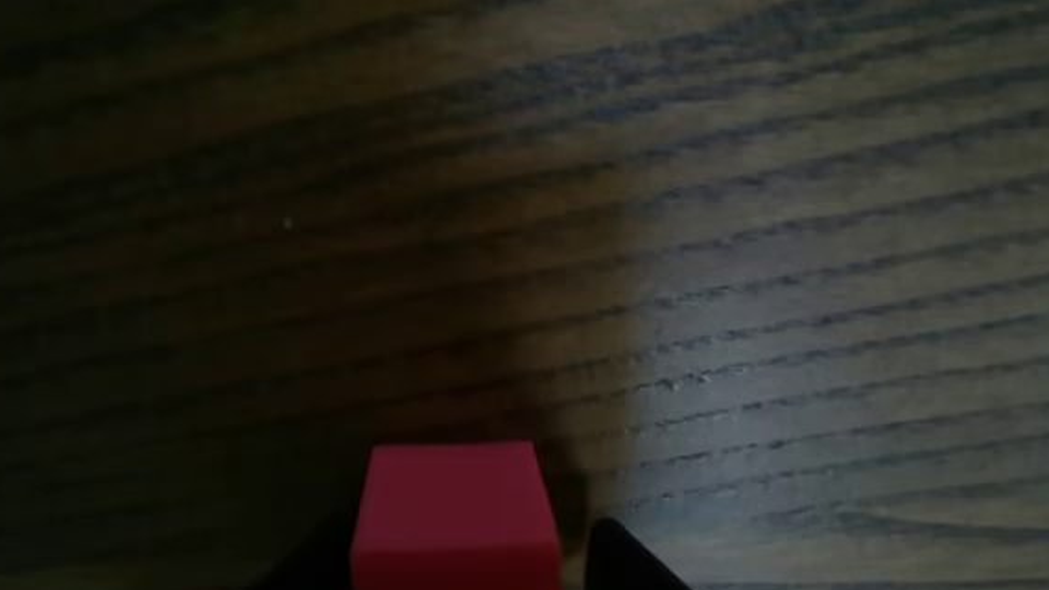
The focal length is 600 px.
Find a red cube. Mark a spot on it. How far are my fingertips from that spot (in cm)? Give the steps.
Where the fingertips would meet: at (465, 550), depth ≈ 9.6 cm
Red cube: at (454, 550), depth ≈ 7.2 cm
Ahead = object depth - fingertip depth = 7.2 - 9.6 = -2.4 cm
Right of the fingertips ≈ -0.1 cm
Down from the fingertips ≈ -0.9 cm
Distance = √(ahead² + right² + down²) = √((-2.4)² + (-0.1)² + (-0.9)²) = 2.6 cm
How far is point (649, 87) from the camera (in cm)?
8.6
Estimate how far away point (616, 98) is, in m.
0.086
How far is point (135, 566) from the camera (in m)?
0.101
